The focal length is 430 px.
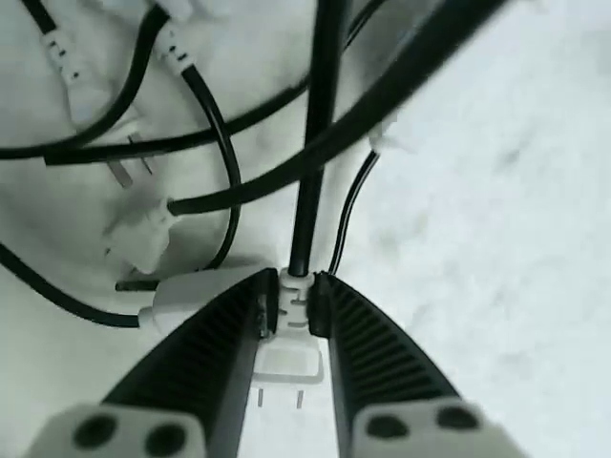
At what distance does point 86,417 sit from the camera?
0.07 m

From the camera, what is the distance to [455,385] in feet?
0.69

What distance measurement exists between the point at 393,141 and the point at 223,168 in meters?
0.06

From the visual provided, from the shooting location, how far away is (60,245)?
0.18 m

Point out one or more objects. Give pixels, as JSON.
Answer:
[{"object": "crossing cords", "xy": [205, 123]}, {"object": "white plug", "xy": [284, 361]}]

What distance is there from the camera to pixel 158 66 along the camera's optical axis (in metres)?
0.14

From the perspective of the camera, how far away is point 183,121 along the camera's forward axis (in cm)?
15.2

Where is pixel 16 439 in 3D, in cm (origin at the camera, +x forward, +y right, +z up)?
(23.8, -15.7, -11.9)

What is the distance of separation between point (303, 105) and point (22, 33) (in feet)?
0.31

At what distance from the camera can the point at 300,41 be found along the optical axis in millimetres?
139

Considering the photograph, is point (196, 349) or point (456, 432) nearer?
point (456, 432)

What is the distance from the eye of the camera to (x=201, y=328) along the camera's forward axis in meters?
0.11

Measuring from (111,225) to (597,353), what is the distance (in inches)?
8.62

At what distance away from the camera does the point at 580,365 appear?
201 mm

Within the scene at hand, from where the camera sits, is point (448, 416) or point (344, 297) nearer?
point (448, 416)

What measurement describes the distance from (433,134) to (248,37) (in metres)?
0.07

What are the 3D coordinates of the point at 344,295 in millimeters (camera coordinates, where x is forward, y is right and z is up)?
(124, 13, -21)

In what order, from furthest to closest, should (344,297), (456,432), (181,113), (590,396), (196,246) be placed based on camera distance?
(590,396) → (196,246) → (181,113) → (344,297) → (456,432)
